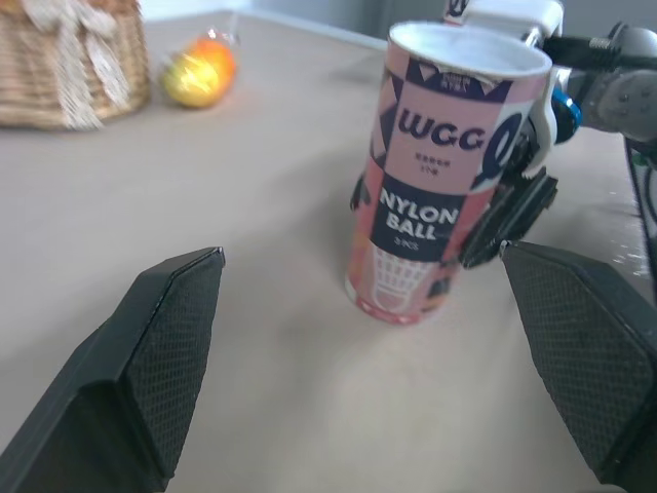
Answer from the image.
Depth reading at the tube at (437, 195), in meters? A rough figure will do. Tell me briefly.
The tube at (437, 195) is at a depth of 0.18 m.

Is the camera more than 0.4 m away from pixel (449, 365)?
no

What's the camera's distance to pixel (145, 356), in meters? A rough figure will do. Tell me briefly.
In camera coordinates, pixel (145, 356) has a depth of 0.06 m.

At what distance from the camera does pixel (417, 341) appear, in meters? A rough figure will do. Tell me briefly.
The camera sees pixel (417, 341) at a depth of 0.23 m.

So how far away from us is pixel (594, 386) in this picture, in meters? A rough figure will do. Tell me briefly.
The distance between the lens and pixel (594, 386) is 0.07 m.

